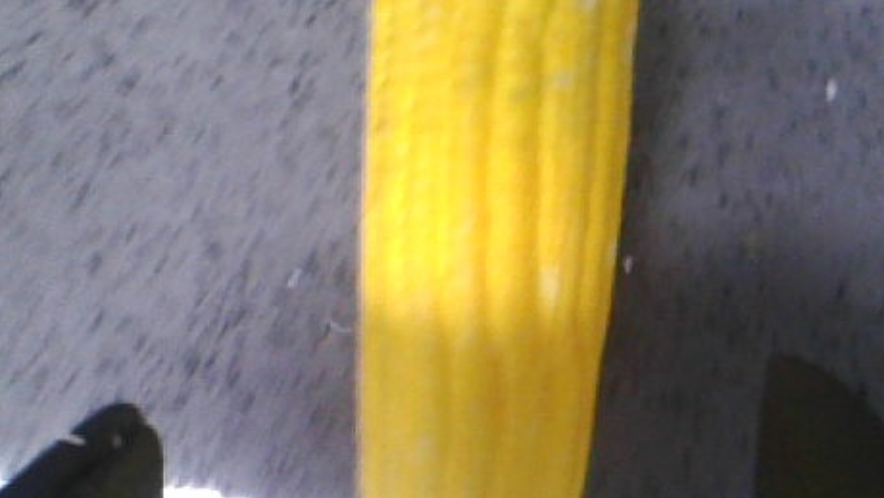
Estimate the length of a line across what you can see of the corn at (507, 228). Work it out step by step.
True size: about 4.5 cm
Edge pixels: (364, 218), (616, 236)
Size in pixels = sqrt((616 - 364)^2 + (236 - 218)^2) = 253 px
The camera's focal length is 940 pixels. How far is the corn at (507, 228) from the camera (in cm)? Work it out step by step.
Depth = focal length * true size / size in pixels = 940 * 4.5 / 253 = 16.7 cm
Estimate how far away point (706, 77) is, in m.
0.21
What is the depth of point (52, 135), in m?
0.20
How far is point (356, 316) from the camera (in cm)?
20.2
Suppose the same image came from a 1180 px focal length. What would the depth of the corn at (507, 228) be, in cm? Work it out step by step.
Depth = focal length * true size / size in pixels = 1180 * 4.5 / 253 = 21.0 cm
